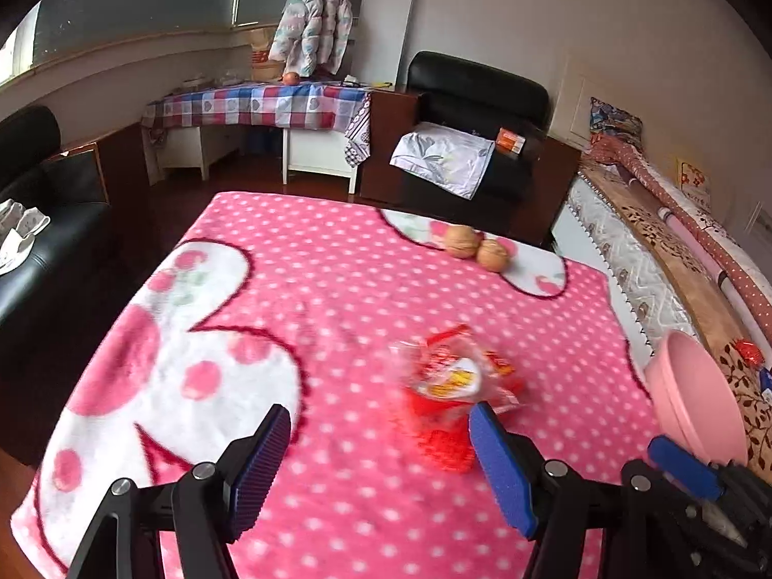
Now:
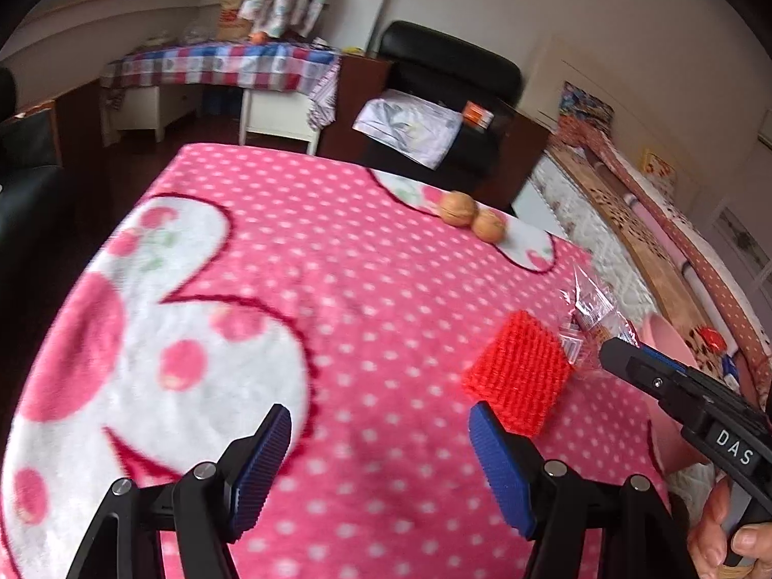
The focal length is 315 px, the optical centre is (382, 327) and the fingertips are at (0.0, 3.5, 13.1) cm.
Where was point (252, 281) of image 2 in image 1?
[264, 314]
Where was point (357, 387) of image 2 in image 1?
[342, 405]
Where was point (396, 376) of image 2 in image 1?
[379, 397]
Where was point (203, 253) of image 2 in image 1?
[225, 291]
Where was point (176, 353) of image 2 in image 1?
[197, 371]
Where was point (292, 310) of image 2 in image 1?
[294, 340]
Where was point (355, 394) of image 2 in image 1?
[339, 410]
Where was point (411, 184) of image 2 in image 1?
[419, 221]
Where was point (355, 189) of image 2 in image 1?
[364, 229]
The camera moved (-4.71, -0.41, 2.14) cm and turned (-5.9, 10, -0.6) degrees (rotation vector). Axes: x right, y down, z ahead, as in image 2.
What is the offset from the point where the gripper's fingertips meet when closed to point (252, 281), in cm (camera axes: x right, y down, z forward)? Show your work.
In image 1: (264, 314)
Lens distortion: small
Corrected for the turn = (264, 314) rotated by (5.9, -10, 0.6) degrees = (195, 277)
Parallax in x = 195 − 252 = -57 px
Pixels from centre = 195 − 382 = -187 px
Depth = (focal length × move right − pixels from centre × move ahead) / parallax = (315 × (-4.71) − (-187) × 2.14) / (-57) = (-1483.65 − (-400.18)) / (-57) = -1083.47 / (-57) = 19.0 cm
Right of the camera ≈ -8.4 cm
Down from the camera ≈ -3.0 cm
From the fingertips = (right, down, depth) − fingertips = (-8.4, -3.0, 19.0) − (0.0, 3.5, 13.1) = (-8.4, -6.5, 5.9) cm
Between the fingers? no
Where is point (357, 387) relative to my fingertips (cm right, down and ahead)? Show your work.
In image 1: (342, 405)
Lens distortion: small
Corrected for the turn = (342, 405) rotated by (5.9, -10, 0.6) degrees = (285, 373)
Parallax in x = 285 − 357 = -72 px
Pixels from centre = 285 − 382 = -97 px
Depth = (focal length × move right − pixels from centre × move ahead) / parallax = (315 × (-4.71) − (-97) × 2.14) / (-72) = (-1483.65 − (-207.58)) / (-72) = -1276.07 / (-72) = 17.7 cm
Right of the camera = (x − centre x) × depth / focal length = (357 − 382) × 17.7 / 315 = -1.4 cm
Down from the camera = (y − centre y) × depth / focal length = (387 − 327) × 17.7 / 315 = 3.4 cm
From the fingertips = (right, down, depth) − fingertips = (-1.4, 3.4, 17.7) − (0.0, 3.5, 13.1) = (-1.4, -0.1, 4.6) cm
Between the fingers? no
